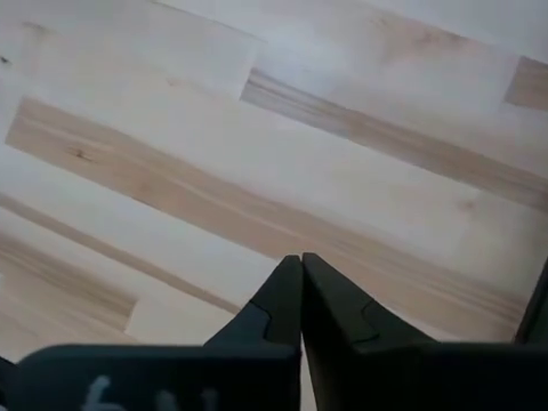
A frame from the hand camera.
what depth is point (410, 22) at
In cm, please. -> Depth: 23.8 cm.
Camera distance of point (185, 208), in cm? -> Point (185, 208) sits about 24.7 cm away.
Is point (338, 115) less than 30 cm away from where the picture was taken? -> Yep.
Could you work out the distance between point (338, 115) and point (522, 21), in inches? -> Somewhere around 5.0 in.
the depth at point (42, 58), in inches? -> About 10.3 in from the camera.
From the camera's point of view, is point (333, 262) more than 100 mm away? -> Yep.
